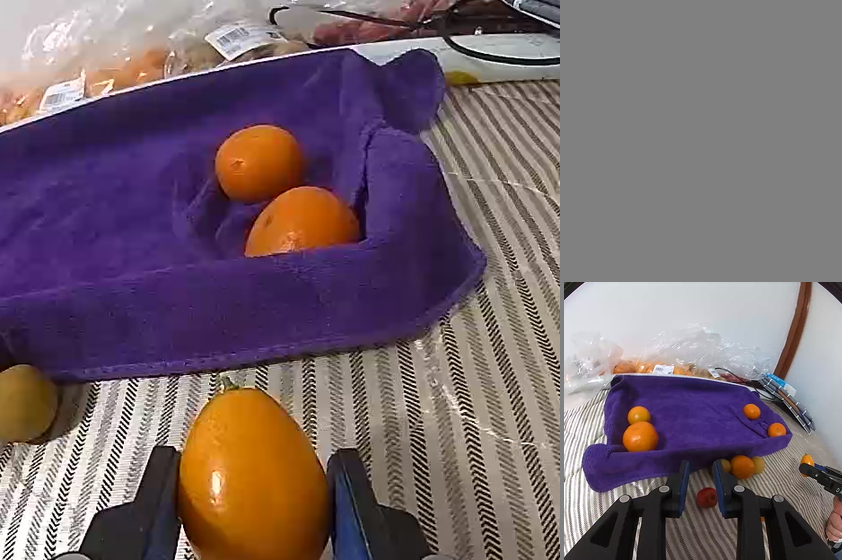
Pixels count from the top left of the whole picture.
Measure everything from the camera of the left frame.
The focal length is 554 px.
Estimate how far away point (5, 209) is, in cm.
32.7
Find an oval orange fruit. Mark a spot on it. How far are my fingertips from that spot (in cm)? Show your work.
Where the fingertips would meet: pixel (259, 475), depth ~ 12.9 cm
Oval orange fruit: pixel (251, 497), depth ~ 9.8 cm
Forward = object depth - fingertip depth = 9.8 - 12.9 = -3.1 cm
Right of the fingertips ~ -0.2 cm
Down from the fingertips ~ -0.5 cm
Distance = sqrt(forward**2 + right**2 + down**2) = sqrt((-3.1)**2 + (-0.2)**2 + (-0.5)**2) = 3.1 cm
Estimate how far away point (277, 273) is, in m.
0.164
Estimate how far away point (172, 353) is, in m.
0.187
